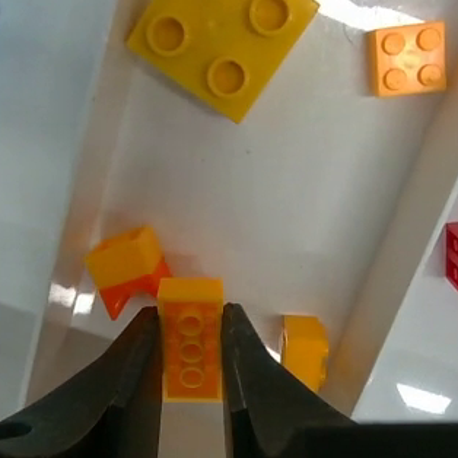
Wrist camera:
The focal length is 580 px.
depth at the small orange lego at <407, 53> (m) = 0.135
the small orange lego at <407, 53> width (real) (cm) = 1.7
